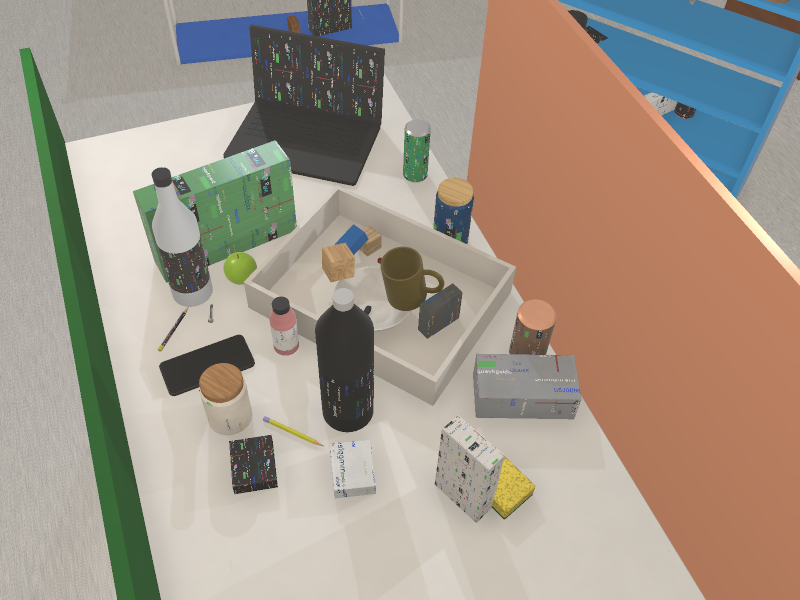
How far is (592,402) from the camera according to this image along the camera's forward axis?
2037 mm

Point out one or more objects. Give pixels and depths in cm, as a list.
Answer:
- can (416,150): 169.8 cm

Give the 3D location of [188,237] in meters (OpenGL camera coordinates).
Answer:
(-0.362, 0.107, -1.417)

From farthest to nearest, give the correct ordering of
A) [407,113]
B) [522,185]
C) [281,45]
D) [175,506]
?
[522,185], [407,113], [281,45], [175,506]

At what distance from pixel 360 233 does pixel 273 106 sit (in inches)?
19.45

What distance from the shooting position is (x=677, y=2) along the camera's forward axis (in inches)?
99.32

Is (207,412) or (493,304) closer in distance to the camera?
(207,412)

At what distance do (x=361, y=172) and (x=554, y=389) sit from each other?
26.83 inches

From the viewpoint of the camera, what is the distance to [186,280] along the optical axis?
1490 mm

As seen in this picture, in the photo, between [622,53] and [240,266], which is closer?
[240,266]

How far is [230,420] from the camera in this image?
1.341 metres

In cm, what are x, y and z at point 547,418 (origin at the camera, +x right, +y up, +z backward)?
(25.2, -20.3, -141.7)

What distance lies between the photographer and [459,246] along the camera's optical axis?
1566 millimetres

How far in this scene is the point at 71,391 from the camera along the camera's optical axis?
2.265 m

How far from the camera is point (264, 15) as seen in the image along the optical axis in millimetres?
3378

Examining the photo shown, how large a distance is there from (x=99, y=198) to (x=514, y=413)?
965 mm

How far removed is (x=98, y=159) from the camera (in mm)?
1792

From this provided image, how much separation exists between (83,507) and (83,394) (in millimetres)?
1045
